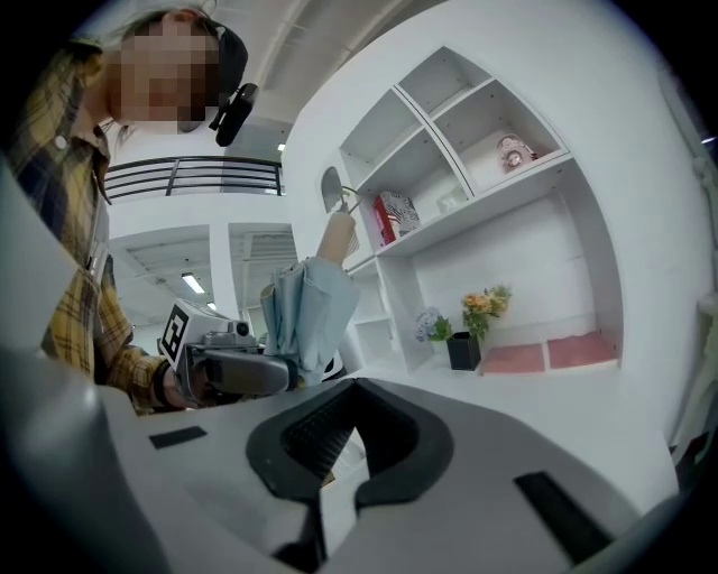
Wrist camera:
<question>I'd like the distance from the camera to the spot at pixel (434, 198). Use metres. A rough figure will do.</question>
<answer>Around 0.65 metres</answer>
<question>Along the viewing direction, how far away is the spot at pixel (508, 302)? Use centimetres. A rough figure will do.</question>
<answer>Around 50 centimetres</answer>
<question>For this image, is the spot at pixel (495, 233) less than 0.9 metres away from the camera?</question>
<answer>Yes</answer>
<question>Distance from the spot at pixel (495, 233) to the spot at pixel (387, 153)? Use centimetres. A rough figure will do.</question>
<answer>Around 70 centimetres</answer>
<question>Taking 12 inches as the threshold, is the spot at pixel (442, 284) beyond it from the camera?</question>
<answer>Yes</answer>
